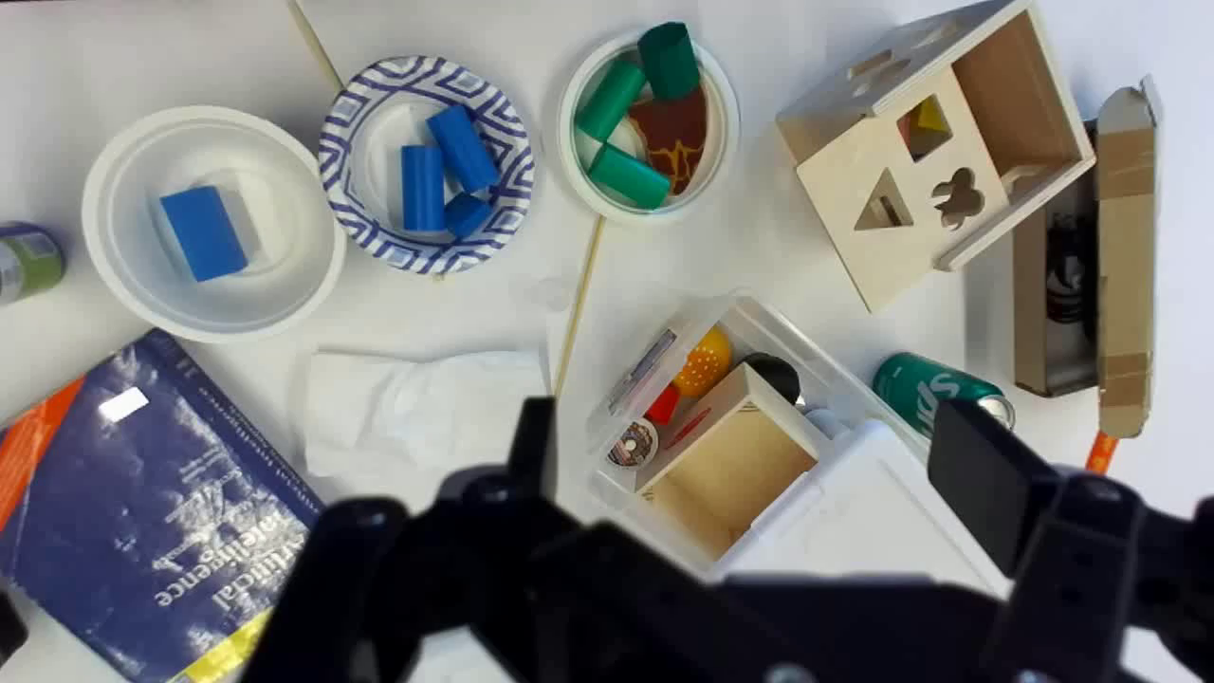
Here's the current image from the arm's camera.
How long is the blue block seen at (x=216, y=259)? I make the blue block seen at (x=216, y=259) about 61mm.
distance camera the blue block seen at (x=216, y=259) Its depth is about 487mm.
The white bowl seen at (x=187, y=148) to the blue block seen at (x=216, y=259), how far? About 80mm.
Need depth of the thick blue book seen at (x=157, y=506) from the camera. Depth: 513mm.
